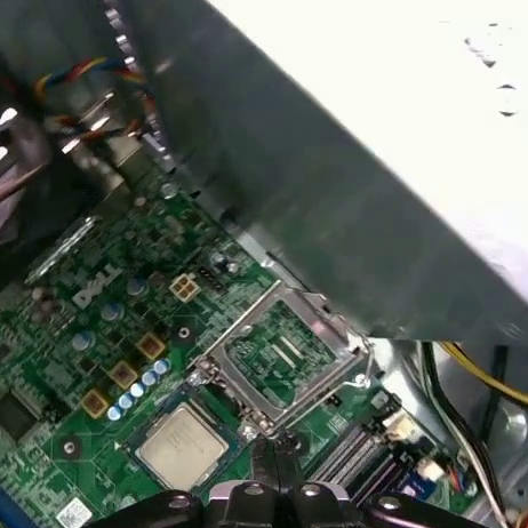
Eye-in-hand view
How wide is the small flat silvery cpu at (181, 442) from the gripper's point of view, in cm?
3.4 centimetres.
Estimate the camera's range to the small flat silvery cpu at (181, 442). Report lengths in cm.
20.7 centimetres.
